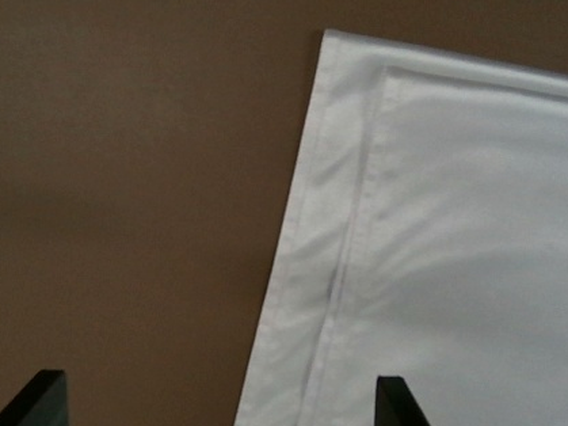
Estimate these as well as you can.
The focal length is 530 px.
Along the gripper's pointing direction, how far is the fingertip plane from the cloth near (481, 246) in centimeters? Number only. 19.4
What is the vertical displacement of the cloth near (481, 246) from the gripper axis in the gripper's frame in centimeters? 1.5 up
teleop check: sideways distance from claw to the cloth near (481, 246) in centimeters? 16.4 right
